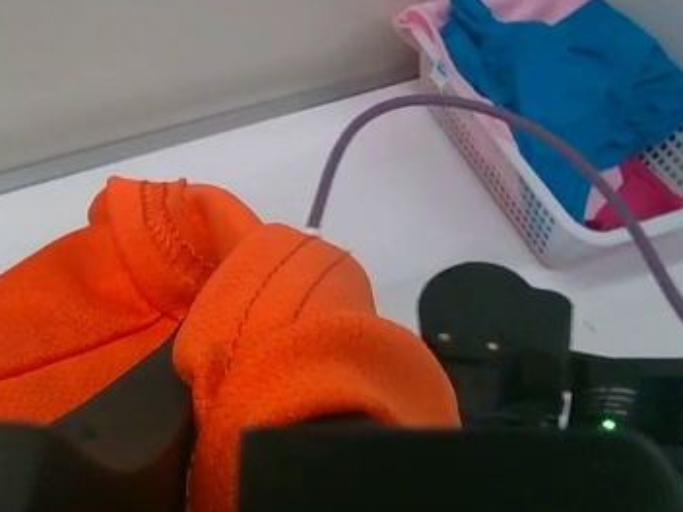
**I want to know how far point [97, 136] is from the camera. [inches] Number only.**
30.5

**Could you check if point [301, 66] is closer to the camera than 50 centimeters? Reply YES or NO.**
NO

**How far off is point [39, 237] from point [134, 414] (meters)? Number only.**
0.674

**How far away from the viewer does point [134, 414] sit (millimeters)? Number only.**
81

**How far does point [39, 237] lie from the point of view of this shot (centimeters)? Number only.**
70.0

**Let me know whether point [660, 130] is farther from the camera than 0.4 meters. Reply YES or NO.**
YES

